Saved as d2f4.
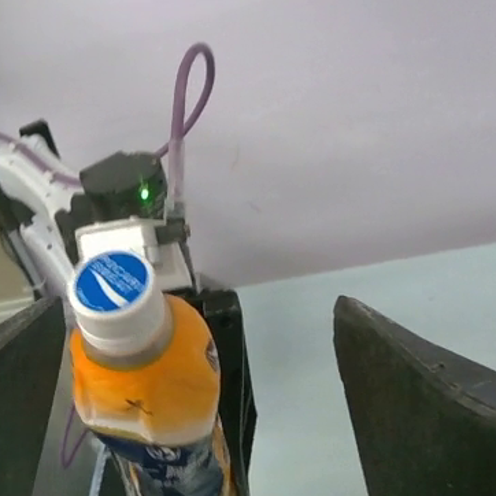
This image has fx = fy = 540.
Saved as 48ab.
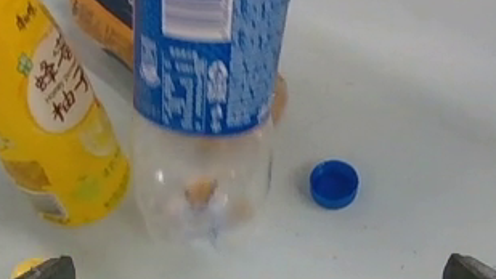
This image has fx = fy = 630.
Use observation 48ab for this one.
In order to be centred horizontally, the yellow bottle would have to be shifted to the right.
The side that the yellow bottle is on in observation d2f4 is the left.
